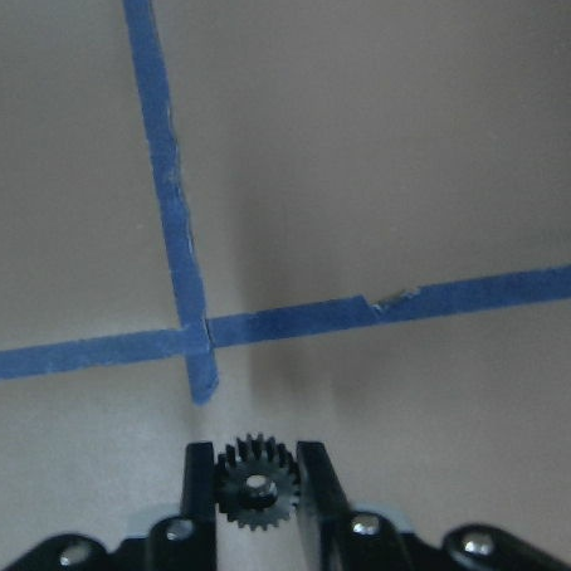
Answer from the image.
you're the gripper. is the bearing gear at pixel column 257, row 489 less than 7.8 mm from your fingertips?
nope
